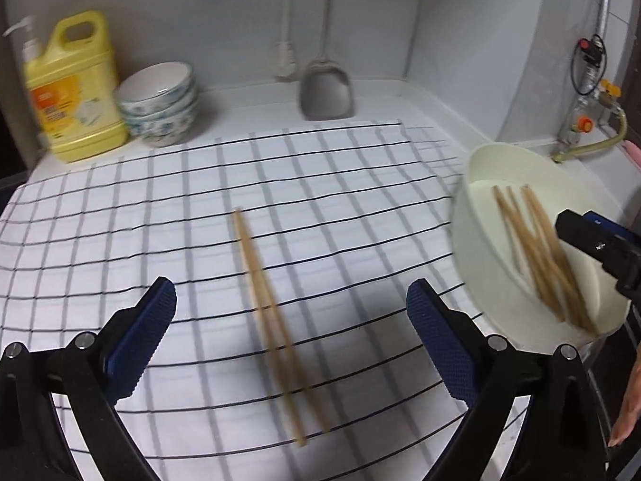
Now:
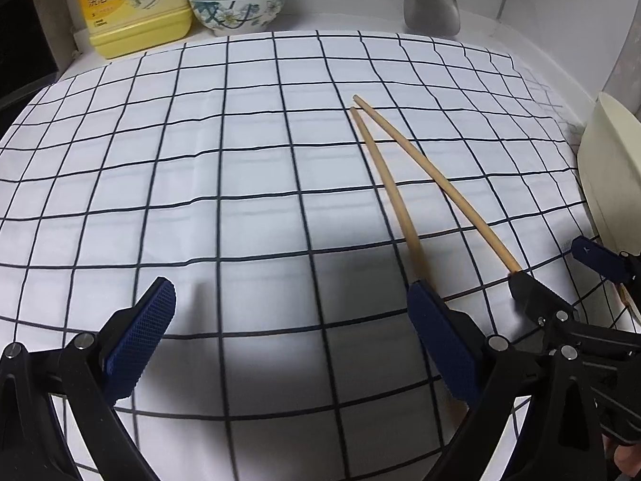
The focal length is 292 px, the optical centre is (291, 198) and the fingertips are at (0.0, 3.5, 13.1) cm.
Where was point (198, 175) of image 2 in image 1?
[131, 272]
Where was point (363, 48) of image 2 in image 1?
[255, 150]
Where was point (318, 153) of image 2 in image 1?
[208, 252]
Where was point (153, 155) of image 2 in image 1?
[104, 256]
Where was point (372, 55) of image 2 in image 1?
[261, 156]
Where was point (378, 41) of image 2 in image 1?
[268, 141]
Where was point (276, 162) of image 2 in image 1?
[179, 261]
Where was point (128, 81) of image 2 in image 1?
[82, 192]
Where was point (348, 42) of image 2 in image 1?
[243, 146]
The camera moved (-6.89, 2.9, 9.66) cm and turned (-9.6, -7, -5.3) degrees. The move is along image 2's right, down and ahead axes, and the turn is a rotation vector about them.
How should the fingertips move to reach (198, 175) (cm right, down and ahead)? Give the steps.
Match in image 1: (131, 272)
Lens distortion: too large to triangulate
Depth by eye ~ 17.6 cm
Right of the camera ~ -5.9 cm
Down from the camera ~ -1.5 cm
From the fingertips = (right, down, depth) - fingertips = (-5.9, -1.5, 17.6) - (0.0, 3.5, 13.1) = (-5.9, -5.0, 4.5) cm
Between the fingers? no
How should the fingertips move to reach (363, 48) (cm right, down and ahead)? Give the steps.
Match in image 1: (255, 150)
Lens distortion: too large to triangulate
Depth by eye ~ 26.9 cm
Right of the camera ~ 7.5 cm
Down from the camera ~ -15.7 cm
From the fingertips = (right, down, depth) - fingertips = (7.5, -15.7, 26.9) - (0.0, 3.5, 13.1) = (7.5, -19.2, 13.8) cm
Between the fingers? no
